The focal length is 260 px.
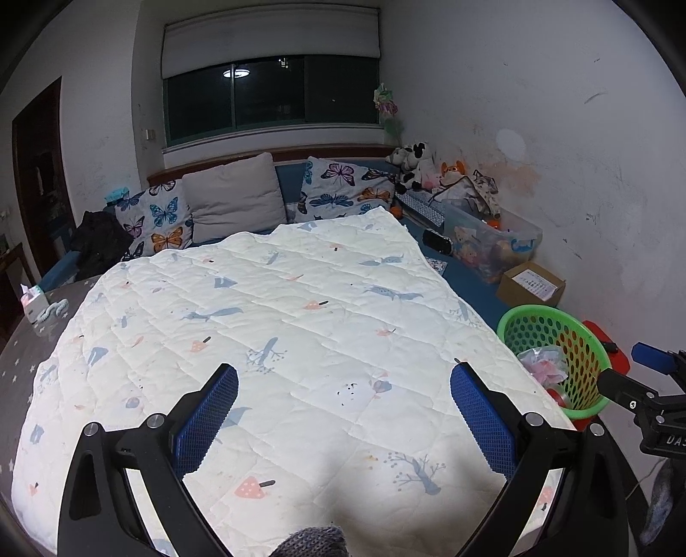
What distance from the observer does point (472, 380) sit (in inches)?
3.56

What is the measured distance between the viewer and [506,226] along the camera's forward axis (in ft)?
3.521

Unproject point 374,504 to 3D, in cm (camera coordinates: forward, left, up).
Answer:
(16.8, -2.7, -17.8)

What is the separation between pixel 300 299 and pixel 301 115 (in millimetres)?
2307

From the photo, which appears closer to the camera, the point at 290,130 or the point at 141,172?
the point at 141,172

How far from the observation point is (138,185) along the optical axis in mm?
1366

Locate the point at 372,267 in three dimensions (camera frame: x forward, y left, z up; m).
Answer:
(0.484, -0.054, 0.045)

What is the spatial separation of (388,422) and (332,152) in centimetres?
195.8

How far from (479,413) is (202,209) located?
1.692 metres

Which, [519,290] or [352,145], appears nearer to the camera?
[519,290]

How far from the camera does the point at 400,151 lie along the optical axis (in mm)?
1610

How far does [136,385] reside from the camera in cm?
25.3

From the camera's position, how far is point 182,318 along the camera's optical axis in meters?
0.367

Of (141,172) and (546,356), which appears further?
(141,172)

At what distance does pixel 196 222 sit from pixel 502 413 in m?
1.720

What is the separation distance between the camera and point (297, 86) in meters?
1.838

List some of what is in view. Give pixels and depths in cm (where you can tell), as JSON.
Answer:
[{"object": "white quilt", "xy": [279, 325], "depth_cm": 35.8}, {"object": "wide bed", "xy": [386, 314], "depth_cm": 37.5}, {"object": "dark window", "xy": [269, 99]}]

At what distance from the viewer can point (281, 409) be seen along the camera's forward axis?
0.249 m
